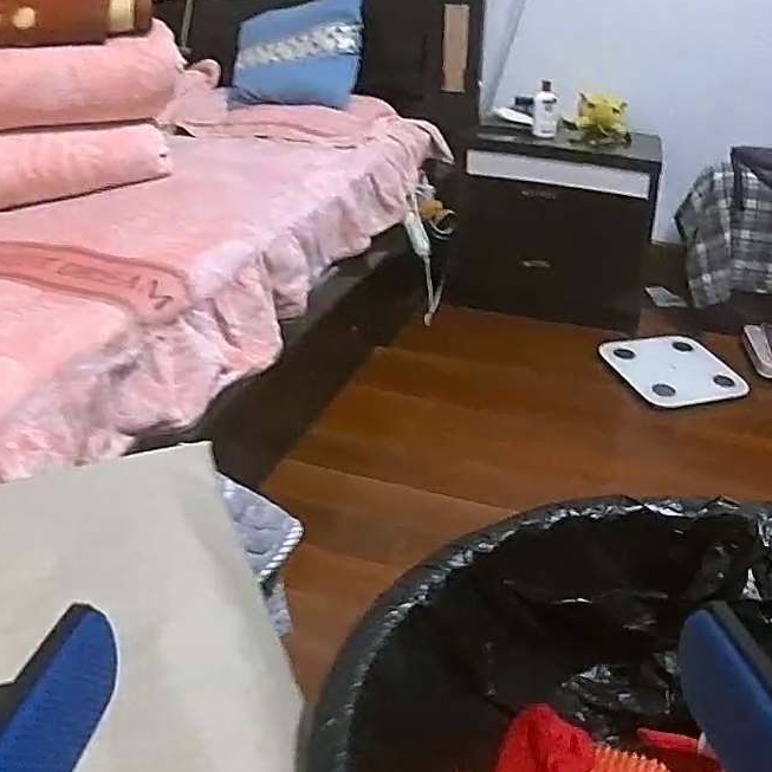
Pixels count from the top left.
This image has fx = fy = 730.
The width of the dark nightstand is 48.2 cm.
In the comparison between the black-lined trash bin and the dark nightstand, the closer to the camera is the black-lined trash bin.
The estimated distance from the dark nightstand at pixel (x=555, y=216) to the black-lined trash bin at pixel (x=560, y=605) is 146.3 cm.
